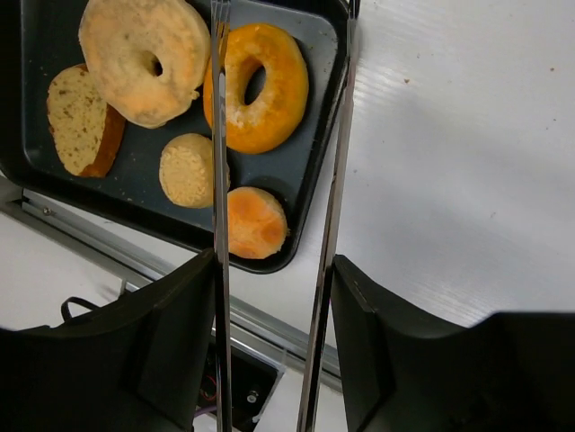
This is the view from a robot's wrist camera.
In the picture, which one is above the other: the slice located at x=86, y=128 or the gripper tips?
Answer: The slice located at x=86, y=128
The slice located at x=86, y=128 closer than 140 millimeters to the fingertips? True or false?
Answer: False
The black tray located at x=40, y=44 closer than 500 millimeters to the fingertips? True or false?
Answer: True
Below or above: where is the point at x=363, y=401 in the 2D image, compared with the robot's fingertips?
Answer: Below
